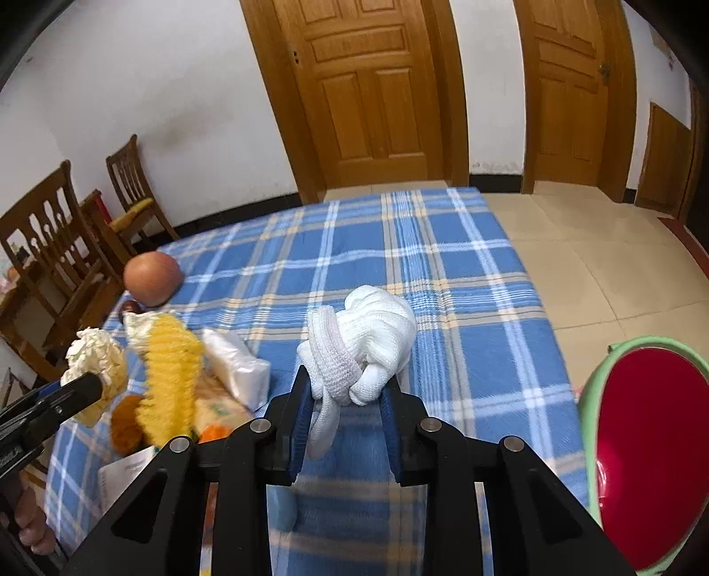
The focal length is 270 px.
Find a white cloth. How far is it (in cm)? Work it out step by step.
Location: (355, 348)
Opposite edges: (308, 332), (377, 398)
Span in pixels = √((377 - 308)² + (398 - 332)²) = 95 px
True span ≈ 3.4 cm
Depth = focal length × true span / span in pixels = 270 × 3.4 / 95 = 9.7 cm
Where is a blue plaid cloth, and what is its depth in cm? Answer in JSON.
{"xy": [486, 367], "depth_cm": 15.5}
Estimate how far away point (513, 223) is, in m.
1.127
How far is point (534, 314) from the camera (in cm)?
16.9
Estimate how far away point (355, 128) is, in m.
1.369
